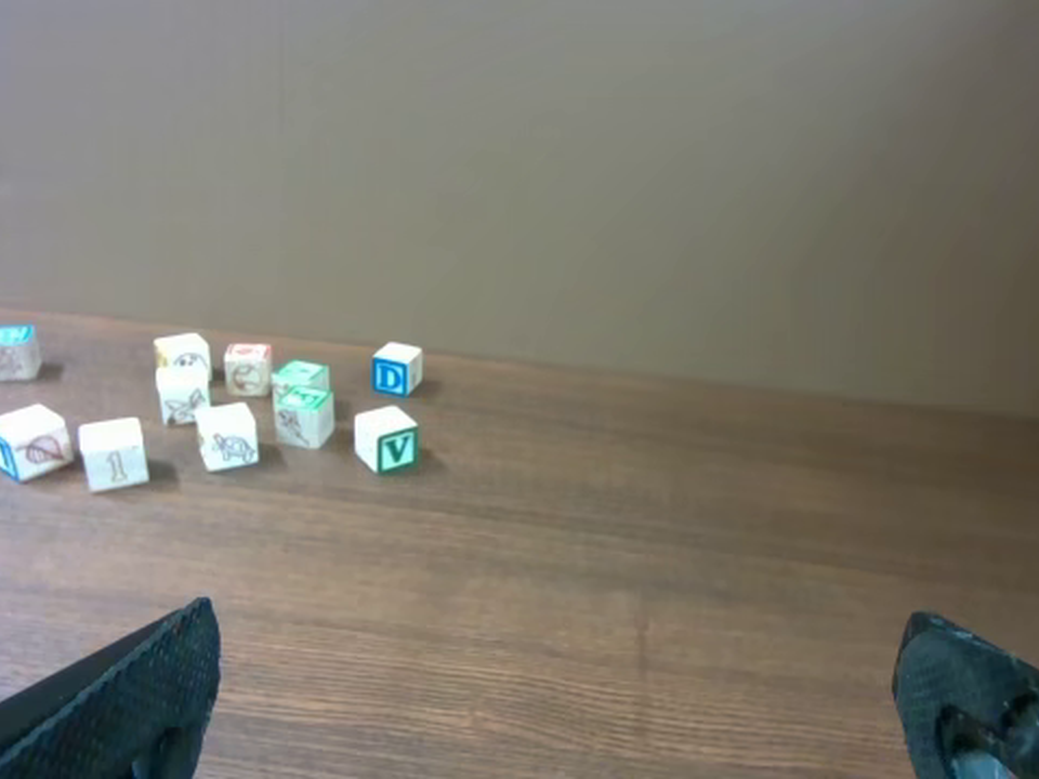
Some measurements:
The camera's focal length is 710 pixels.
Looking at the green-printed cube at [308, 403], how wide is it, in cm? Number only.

3.7

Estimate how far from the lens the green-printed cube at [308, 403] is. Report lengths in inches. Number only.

17.9

